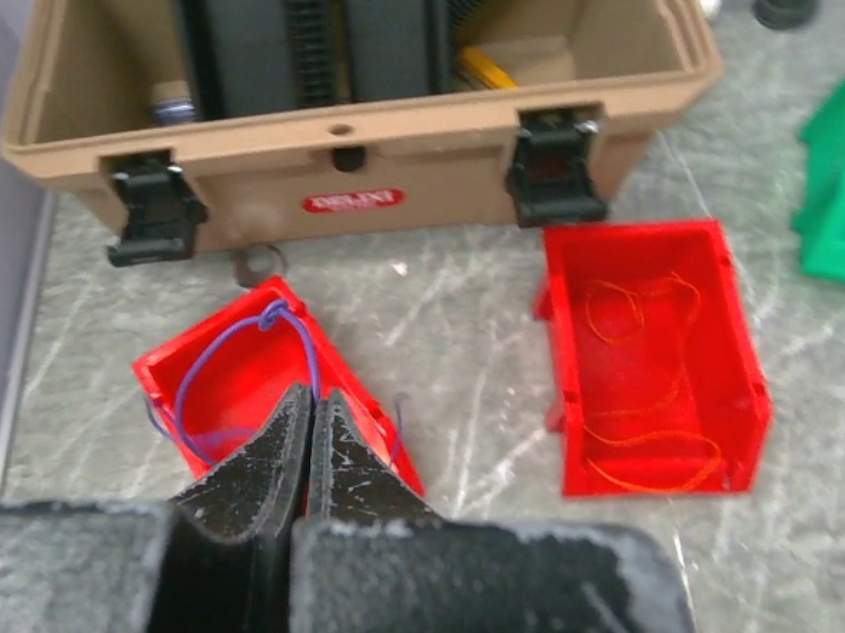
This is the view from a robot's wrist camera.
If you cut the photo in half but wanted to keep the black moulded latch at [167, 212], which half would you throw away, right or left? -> Right
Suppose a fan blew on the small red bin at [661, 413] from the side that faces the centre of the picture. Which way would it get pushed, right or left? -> Right
